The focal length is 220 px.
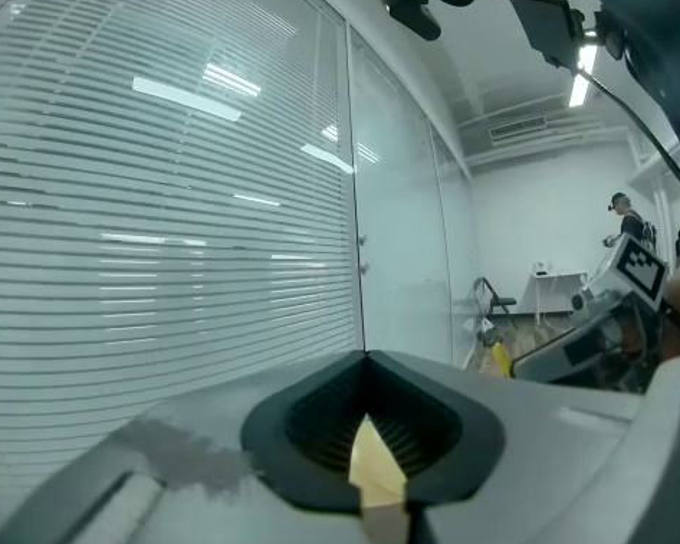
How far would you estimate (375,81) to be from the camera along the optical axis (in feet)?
2.998

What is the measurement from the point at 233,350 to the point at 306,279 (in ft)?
0.834

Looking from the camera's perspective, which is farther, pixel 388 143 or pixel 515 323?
pixel 515 323

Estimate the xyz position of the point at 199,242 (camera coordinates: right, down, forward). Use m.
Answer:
(-0.285, -0.051, 0.397)

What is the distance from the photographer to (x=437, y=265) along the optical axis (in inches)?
54.09

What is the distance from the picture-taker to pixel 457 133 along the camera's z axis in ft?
8.880

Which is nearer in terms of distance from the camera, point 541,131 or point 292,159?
point 292,159

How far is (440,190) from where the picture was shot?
1576mm

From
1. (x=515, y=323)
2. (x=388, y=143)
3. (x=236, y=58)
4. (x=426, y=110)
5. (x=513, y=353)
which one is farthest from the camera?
(x=515, y=323)

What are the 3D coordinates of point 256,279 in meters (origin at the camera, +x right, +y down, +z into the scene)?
(-0.192, 0.021, 0.492)

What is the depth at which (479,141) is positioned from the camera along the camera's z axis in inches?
109.58

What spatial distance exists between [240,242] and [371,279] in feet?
1.581

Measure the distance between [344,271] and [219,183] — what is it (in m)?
0.440

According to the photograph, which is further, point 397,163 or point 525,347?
point 525,347

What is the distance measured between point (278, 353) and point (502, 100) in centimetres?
391.8

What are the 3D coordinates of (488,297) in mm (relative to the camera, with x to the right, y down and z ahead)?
(2400, 483, 3137)

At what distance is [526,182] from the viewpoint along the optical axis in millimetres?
2624

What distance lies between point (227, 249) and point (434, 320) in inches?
48.88

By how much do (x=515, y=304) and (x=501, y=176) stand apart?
7.004ft

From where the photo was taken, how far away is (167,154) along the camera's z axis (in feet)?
1.093

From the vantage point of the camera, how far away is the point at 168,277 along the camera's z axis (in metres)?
0.357

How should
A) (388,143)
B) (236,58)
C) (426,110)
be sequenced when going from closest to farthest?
(236,58) → (388,143) → (426,110)

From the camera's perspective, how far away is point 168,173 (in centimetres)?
34.1
